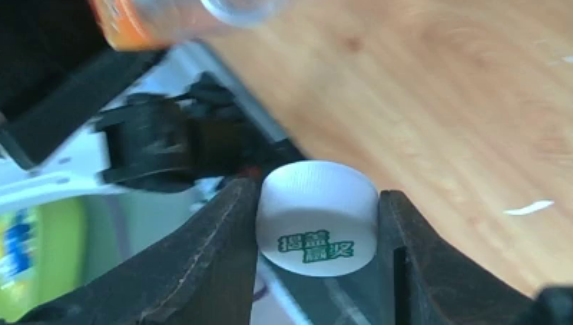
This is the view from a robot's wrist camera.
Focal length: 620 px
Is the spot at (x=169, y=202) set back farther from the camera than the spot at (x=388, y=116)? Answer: yes
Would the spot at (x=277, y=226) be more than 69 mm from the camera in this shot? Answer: yes
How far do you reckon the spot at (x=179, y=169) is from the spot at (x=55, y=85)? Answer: 263 mm
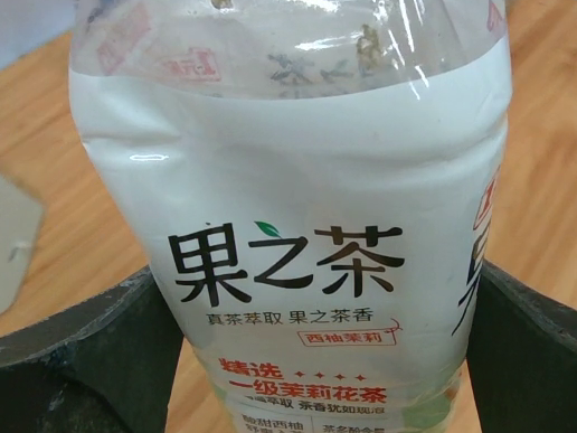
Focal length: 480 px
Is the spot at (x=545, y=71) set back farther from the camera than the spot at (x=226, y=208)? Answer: yes
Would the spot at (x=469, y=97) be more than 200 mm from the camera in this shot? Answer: no
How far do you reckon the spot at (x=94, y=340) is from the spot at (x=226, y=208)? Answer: 32 mm
